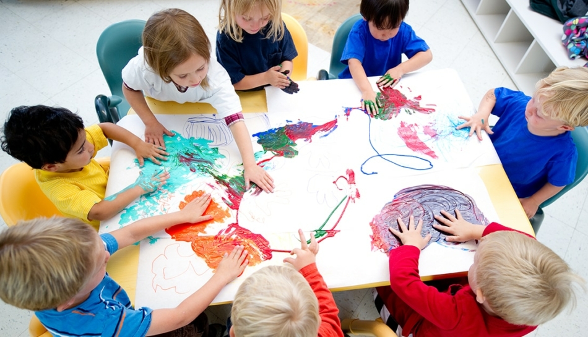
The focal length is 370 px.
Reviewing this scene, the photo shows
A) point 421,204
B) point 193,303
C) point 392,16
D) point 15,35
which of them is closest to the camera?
point 193,303

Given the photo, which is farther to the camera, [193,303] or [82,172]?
[82,172]

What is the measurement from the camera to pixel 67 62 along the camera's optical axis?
2.62m

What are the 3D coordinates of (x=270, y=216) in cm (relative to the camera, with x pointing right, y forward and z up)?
(-8, 123, -16)

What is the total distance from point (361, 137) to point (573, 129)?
2.40 feet

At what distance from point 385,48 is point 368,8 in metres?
0.24

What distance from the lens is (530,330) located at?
1.13m

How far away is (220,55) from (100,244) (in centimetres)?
92

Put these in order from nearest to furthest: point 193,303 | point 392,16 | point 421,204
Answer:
point 193,303 < point 421,204 < point 392,16

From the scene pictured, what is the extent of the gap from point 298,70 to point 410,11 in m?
1.78

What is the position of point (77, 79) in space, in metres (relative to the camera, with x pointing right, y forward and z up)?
(-1.47, 2.54, 0.61)

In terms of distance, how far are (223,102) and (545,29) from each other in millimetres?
2320

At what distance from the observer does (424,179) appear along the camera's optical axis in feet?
4.38

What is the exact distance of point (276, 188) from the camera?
1.29m

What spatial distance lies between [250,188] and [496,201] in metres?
0.86

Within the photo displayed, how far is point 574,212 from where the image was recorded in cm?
214

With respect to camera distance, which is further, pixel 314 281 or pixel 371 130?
pixel 371 130

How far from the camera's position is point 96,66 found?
2.62 meters

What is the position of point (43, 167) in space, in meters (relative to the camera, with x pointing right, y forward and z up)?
(-0.79, 1.17, 0.00)

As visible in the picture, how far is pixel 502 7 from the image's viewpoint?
3092mm

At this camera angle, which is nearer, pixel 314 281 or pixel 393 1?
pixel 314 281

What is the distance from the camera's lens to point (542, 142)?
1403mm

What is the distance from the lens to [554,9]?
2486 millimetres
